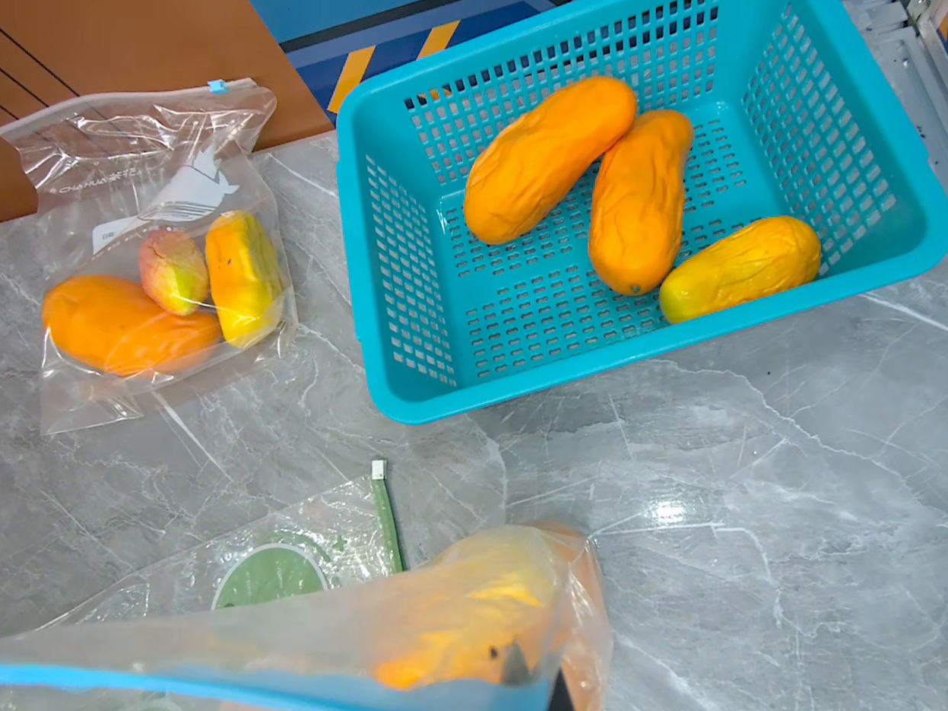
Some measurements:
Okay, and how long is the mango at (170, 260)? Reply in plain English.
Physically, the mango at (170, 260) is about 7.6 cm in length.
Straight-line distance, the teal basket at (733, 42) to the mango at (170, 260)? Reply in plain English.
From the teal basket at (733, 42) to the mango at (170, 260) it is 48.6 cm.
